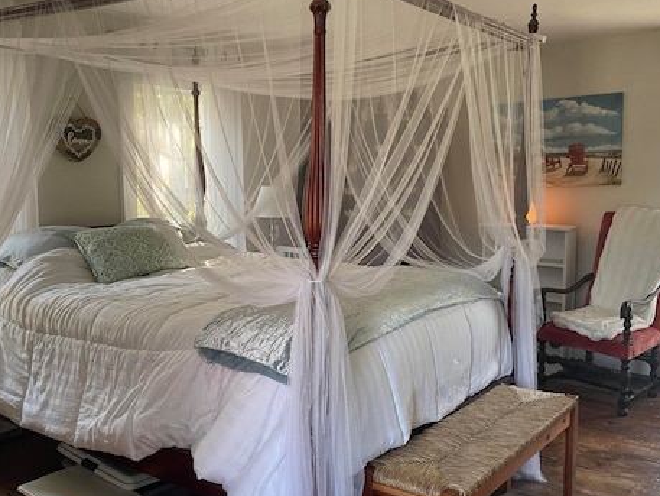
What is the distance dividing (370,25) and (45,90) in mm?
1684

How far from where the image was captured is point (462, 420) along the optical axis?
285cm

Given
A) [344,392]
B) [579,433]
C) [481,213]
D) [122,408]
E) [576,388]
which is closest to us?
[344,392]

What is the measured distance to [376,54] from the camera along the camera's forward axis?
2.56m

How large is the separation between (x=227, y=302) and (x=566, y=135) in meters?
3.38

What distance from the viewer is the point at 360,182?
2423 mm

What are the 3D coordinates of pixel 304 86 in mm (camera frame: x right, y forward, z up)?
(-91, 2423, 566)

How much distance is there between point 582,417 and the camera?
4220 millimetres

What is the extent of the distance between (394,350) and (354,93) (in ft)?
3.17

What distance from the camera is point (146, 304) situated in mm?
2976

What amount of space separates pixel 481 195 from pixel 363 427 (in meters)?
1.33

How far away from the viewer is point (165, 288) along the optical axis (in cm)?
330

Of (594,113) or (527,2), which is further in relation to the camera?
(594,113)

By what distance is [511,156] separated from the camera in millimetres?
3254

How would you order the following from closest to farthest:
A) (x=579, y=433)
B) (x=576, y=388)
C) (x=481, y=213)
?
(x=481, y=213) < (x=579, y=433) < (x=576, y=388)

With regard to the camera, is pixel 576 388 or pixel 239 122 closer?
pixel 239 122

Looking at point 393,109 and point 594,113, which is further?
point 594,113

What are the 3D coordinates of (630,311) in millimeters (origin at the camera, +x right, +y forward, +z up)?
(1859, 4255, -393)

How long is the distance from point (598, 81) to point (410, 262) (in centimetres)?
272

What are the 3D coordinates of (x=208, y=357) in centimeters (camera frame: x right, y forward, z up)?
(-45, 253, -40)

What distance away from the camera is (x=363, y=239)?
2432 mm

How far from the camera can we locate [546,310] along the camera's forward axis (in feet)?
17.1

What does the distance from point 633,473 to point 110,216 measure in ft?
10.9
